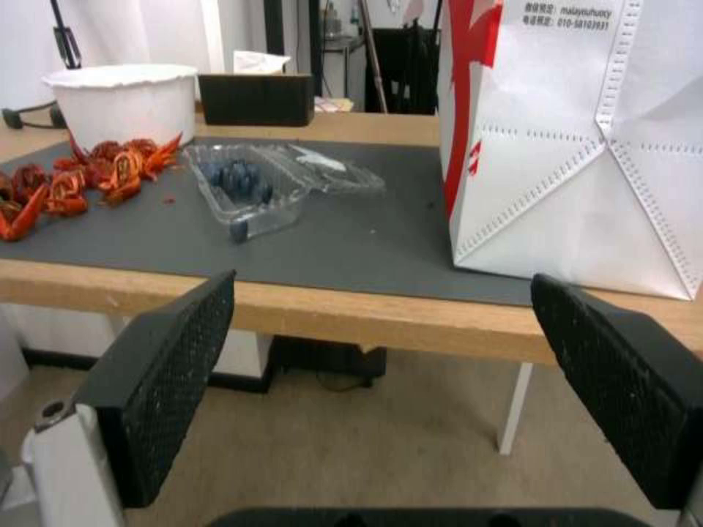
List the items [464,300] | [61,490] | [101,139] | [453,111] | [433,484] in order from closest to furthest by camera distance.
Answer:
[61,490] → [464,300] → [453,111] → [101,139] → [433,484]

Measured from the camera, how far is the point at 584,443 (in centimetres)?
113.2

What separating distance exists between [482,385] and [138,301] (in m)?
1.240

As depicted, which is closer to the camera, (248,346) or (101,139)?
(101,139)

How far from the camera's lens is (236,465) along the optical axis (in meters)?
1.079

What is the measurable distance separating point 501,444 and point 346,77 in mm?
1506

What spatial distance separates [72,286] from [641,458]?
39.1cm

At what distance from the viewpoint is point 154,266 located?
1.103 feet

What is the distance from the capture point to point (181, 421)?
0.086 m

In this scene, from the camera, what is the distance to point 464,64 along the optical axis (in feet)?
0.998

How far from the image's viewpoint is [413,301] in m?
0.293

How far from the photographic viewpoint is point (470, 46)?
0.288 meters

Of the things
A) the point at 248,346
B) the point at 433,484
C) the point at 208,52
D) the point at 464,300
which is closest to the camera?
the point at 464,300

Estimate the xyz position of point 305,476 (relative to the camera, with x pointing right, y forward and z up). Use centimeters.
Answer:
(-14.0, 105.4, -47.2)

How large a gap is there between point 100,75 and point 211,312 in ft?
2.536

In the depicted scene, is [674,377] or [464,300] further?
[464,300]

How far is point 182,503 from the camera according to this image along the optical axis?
997 mm

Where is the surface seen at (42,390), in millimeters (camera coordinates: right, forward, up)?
(-1159, 1324, -355)

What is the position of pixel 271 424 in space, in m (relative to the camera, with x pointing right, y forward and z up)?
(-0.272, 1.187, -0.401)

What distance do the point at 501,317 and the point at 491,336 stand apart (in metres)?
0.022

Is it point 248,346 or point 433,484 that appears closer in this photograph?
point 433,484

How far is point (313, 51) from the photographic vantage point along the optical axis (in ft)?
4.655

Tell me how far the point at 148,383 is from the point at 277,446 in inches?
45.28
